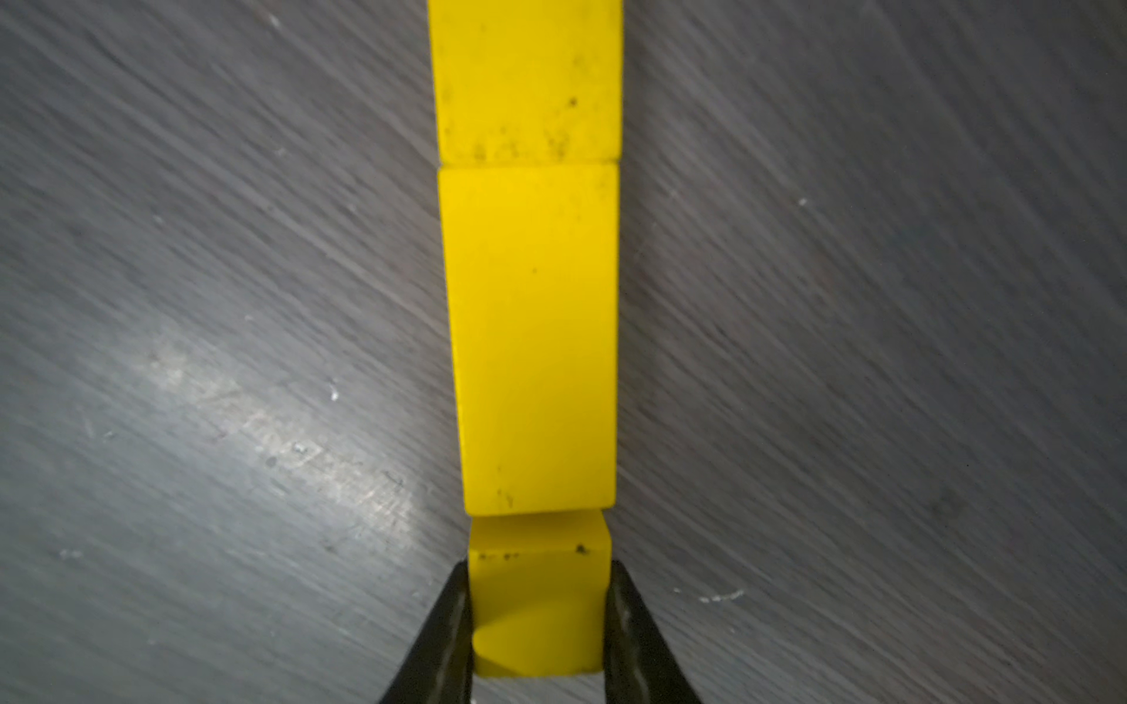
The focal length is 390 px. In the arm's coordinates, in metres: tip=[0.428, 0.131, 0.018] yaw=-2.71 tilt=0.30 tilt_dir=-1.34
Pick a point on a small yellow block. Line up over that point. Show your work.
Small yellow block: pixel (540, 610)
Where the gripper would land: (549, 579)
Offset right in the picture ≈ -0.002 m
Offset up in the picture ≈ 0.004 m
Picture right, in the arm's axes = (cos(yaw), sin(yaw)) = (cos(-2.71), sin(-2.71)) = (-0.908, -0.418)
Picture up, in the arm's axes = (-sin(yaw), cos(yaw)) = (0.418, -0.908)
Move = offset right × picture right + offset up × picture up = -0.002 × (-0.908, -0.418) + 0.004 × (0.418, -0.908) = (0.003, -0.003) m
Goal = tip + move = (0.428, 0.131) + (0.003, -0.003) = (0.431, 0.128) m
Length of the move = √(0.003² + (-0.003)²) = 0.004 m
Lined up already (within 0.02 m)? 0.004 < 0.02, so yes
